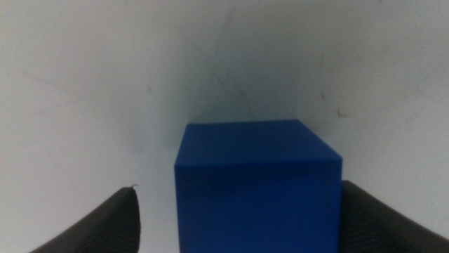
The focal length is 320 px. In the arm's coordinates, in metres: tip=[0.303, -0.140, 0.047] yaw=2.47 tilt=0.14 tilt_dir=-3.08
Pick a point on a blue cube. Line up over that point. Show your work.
Blue cube: at (256, 185)
Going straight down, the gripper lands at: (234, 209)
Error right in the picture ≈ 0.004 m
Error up in the picture ≈ 0.017 m
Picture right, in the arm's axes = (cos(yaw), sin(yaw)) = (cos(2.47), sin(2.47)) = (-0.783, 0.622)
Picture up, in the arm's axes = (-sin(yaw), cos(yaw)) = (-0.622, -0.783)
Move = error right · picture right + error up · picture up = 0.004 · (-0.783, 0.622) + 0.017 · (-0.622, -0.783) = (-0.014, -0.011) m
Target = tip + move = (0.303, -0.140) + (-0.014, -0.011) = (0.289, -0.151) m
Distance to move = √((-0.014)² + (-0.011)²) = 0.018 m
Lined up to begin with (within 0.02 m)? 0.018 < 0.02, so yes
